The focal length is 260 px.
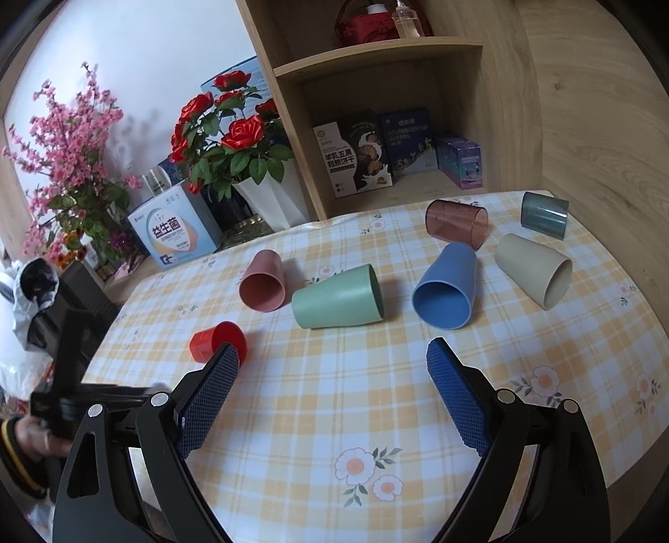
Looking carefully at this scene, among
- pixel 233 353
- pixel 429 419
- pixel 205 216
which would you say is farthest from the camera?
pixel 205 216

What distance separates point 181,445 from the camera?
0.195ft

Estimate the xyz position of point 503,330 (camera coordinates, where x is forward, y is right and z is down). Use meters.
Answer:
(0.248, 0.203, 0.061)

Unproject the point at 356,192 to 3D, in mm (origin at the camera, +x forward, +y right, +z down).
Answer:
(713, 77, -245)

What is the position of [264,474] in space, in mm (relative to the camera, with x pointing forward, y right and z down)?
(203, -67, 202)

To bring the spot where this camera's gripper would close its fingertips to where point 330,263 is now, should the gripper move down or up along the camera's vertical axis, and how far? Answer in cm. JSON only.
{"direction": "up", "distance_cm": 6.1}

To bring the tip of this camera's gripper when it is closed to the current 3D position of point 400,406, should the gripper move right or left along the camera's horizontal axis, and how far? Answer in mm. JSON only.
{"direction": "right", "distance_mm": 70}

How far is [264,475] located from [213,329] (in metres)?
0.19

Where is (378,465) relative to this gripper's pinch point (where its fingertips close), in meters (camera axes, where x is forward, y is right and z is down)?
(0.059, 0.044, 0.135)

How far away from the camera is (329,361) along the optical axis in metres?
0.30

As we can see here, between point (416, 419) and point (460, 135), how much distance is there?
28.00 inches

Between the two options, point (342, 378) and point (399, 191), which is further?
point (399, 191)

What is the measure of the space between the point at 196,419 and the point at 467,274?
0.28m

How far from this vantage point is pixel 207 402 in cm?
8.1

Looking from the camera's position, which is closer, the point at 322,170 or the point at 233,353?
the point at 233,353

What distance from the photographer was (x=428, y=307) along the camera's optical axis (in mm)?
293

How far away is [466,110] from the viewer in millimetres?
482

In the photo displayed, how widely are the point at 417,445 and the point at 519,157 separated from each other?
57.4 centimetres

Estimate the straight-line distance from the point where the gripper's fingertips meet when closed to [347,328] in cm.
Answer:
20.3

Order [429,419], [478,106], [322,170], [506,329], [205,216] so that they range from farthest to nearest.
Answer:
[205,216]
[322,170]
[478,106]
[506,329]
[429,419]

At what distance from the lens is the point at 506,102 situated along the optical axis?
334 mm

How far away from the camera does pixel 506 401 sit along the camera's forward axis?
6.5 cm

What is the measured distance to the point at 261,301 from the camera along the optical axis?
15.96 inches

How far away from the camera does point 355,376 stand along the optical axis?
27.1cm

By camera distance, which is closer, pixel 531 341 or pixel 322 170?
pixel 531 341

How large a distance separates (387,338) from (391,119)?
62.8 cm

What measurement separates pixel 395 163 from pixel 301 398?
27.15 inches
